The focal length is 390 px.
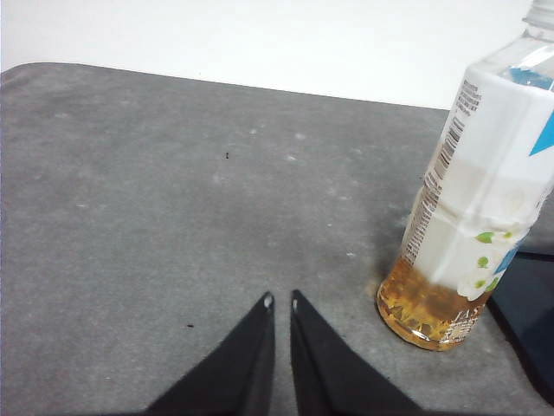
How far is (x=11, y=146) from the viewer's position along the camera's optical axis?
40.9cm

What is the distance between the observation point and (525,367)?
0.848 ft

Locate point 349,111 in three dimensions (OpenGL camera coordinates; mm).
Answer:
(109, 162, -654)

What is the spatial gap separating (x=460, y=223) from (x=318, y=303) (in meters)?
0.12

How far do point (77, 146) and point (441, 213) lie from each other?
381 mm

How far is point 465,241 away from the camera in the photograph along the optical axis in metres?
0.21

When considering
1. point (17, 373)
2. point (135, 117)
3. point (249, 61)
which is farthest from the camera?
point (249, 61)

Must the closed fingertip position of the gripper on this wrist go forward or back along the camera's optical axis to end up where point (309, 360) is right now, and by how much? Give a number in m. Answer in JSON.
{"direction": "back", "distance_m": 0.039}

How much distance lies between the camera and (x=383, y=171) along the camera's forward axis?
480mm

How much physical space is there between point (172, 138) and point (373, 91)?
39.6cm

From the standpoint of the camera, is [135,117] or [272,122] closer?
[135,117]

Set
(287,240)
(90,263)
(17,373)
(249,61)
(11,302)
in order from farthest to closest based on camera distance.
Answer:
(249,61) > (287,240) > (90,263) > (11,302) > (17,373)

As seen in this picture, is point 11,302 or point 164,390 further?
point 11,302

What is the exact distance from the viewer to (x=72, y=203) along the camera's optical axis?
0.34m

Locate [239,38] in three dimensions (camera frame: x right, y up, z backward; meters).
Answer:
(-0.072, 0.278, -0.645)

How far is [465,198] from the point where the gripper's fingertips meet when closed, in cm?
12.6

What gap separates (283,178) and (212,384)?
36.4 centimetres

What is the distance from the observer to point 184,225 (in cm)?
33.7

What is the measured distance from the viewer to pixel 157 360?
23.0 cm

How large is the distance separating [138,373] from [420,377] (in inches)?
6.59

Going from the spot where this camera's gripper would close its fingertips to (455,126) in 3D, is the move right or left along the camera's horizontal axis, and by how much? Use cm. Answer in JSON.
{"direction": "right", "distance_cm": 8.7}

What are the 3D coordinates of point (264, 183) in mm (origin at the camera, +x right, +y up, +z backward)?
(-20, 27, -417)

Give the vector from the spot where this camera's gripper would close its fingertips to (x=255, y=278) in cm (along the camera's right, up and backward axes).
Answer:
(-2.2, -2.3, -17.3)

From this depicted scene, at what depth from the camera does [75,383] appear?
21.1 cm

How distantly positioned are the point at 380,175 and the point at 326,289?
21.6 cm

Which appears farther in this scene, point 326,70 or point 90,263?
point 326,70

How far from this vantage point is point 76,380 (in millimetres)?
212
